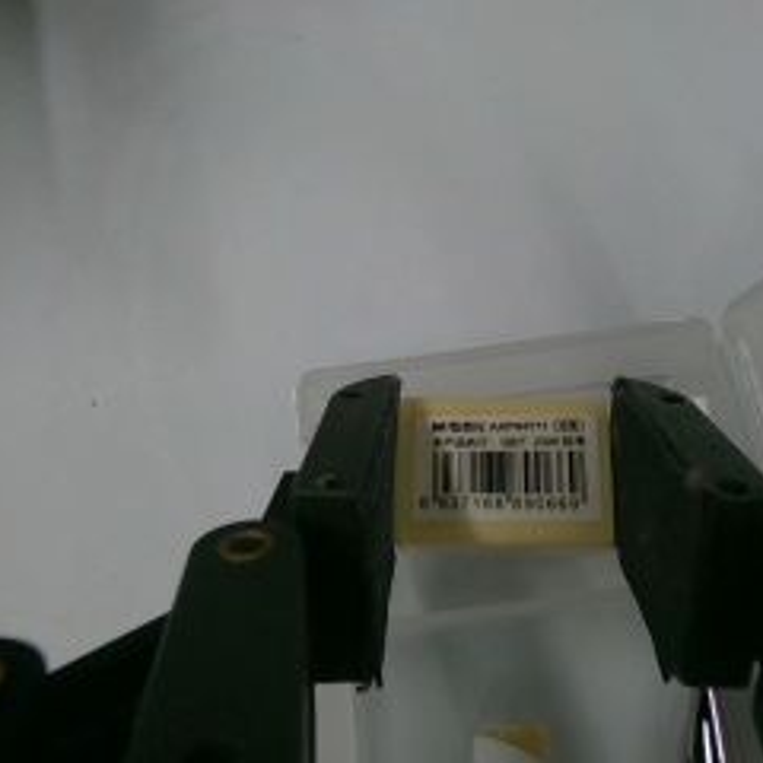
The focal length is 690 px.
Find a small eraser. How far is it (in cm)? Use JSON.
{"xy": [503, 472], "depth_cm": 8.8}
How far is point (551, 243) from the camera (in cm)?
15.0
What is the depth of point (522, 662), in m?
0.12
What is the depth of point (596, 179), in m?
0.16
